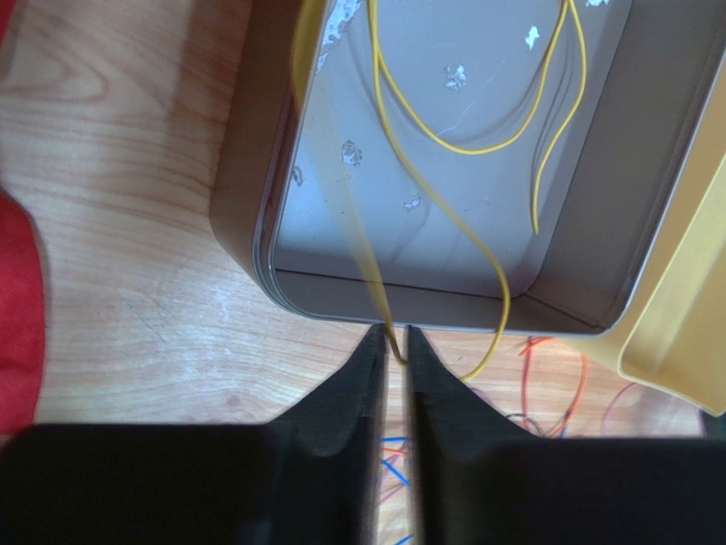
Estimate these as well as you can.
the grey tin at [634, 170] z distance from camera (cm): 23.2
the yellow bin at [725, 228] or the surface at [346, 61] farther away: yellow bin at [725, 228]
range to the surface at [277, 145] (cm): 13.0
